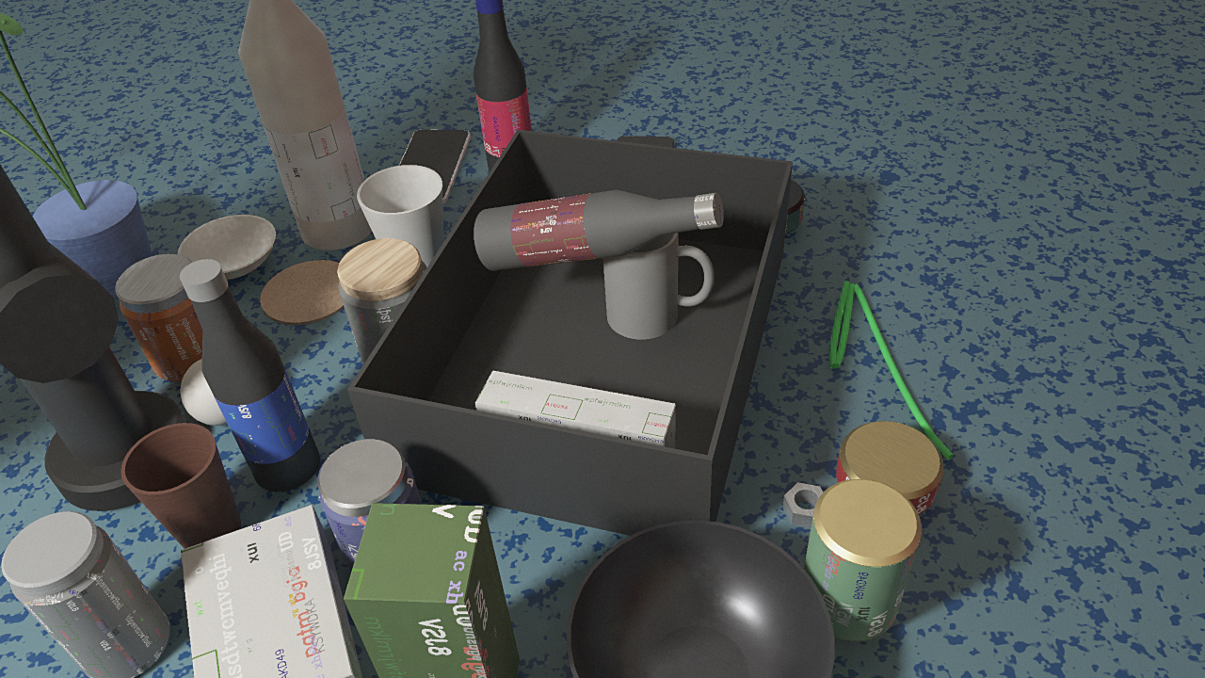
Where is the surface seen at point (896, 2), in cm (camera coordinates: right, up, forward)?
(45.7, 52.3, 147.9)

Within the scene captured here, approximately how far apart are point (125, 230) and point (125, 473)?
368 millimetres

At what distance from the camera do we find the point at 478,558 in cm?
57.5

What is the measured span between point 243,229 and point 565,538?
1.902 ft

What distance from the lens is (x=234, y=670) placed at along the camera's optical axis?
0.67 meters

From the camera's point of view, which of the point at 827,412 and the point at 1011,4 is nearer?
the point at 827,412

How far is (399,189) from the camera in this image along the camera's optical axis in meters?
1.06

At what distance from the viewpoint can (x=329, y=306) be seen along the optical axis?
102.4 centimetres

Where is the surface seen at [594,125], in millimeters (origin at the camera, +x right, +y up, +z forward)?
(-11, 284, 1266)

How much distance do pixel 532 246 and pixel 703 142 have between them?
0.43 metres

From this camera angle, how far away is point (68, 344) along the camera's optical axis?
2.418ft

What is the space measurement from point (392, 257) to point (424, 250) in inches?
5.40

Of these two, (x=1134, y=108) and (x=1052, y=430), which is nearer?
(x=1052, y=430)

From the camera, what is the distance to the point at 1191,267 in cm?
100.2

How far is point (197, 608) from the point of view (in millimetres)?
706

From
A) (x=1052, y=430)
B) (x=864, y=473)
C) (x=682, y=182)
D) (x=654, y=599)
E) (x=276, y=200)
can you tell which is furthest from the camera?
(x=276, y=200)

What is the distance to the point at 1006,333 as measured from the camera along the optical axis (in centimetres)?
94.6
